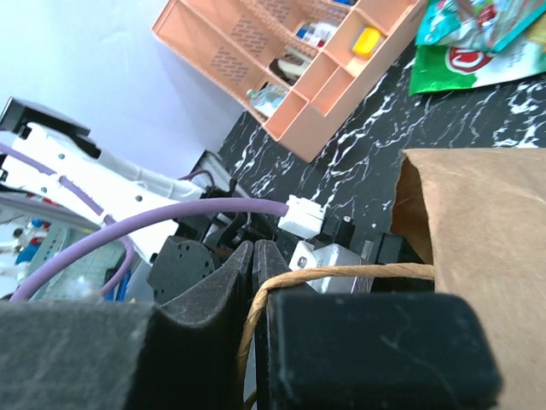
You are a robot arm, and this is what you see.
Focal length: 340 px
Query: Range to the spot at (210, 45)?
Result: 71.6 centimetres.
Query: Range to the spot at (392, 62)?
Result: 55.9 centimetres.
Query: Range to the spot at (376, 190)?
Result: 49.8 centimetres.
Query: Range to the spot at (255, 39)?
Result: 74.8 centimetres.
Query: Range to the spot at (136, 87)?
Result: 74.6 centimetres.
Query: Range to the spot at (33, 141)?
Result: 30.7 centimetres.
